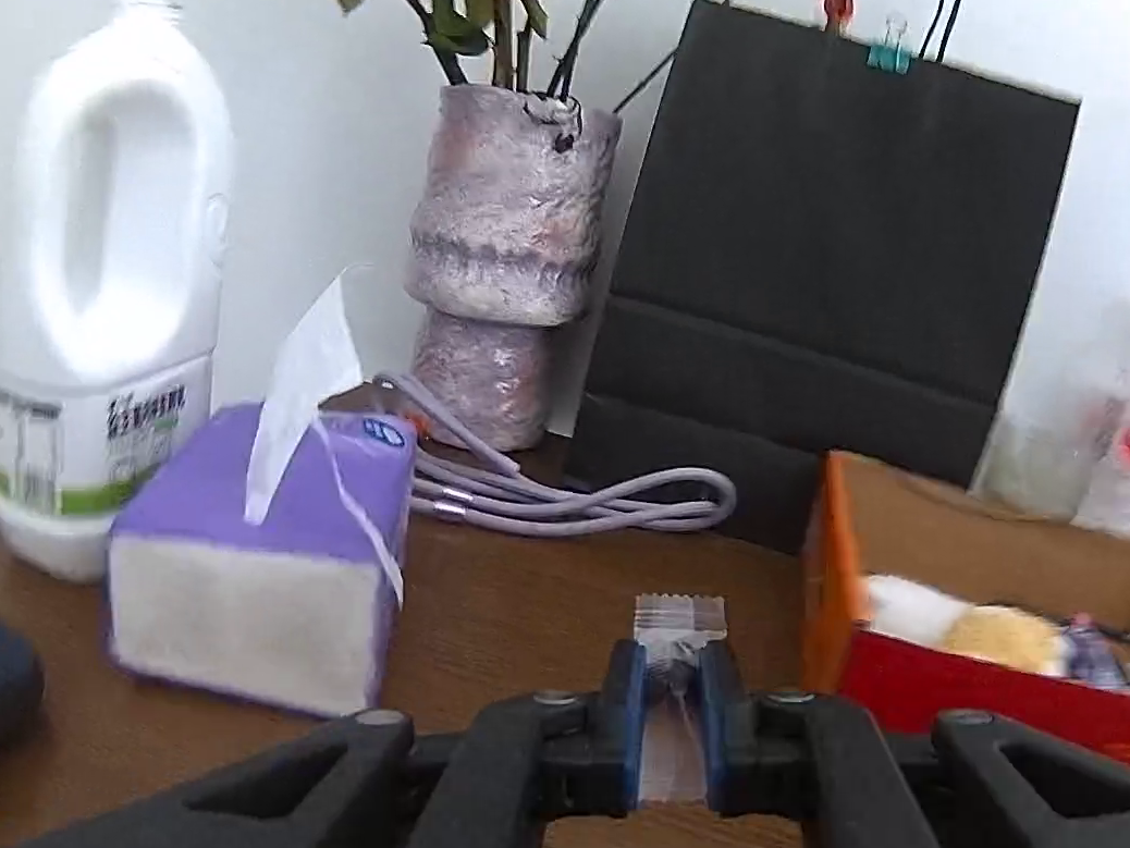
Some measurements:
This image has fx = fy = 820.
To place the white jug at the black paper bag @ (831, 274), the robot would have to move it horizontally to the right in the image.
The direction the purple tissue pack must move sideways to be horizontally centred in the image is right.
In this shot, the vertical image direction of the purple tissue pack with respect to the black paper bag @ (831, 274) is down.
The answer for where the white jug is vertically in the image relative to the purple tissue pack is up.
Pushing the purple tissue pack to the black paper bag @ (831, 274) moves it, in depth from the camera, farther
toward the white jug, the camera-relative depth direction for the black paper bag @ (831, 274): closer
